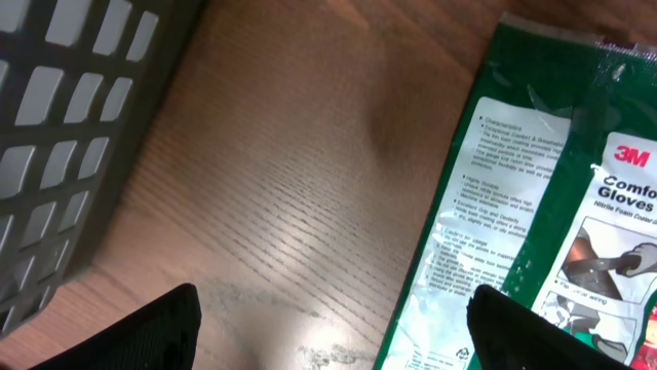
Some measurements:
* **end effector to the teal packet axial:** 88 mm.
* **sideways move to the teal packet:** Right: 120 mm.
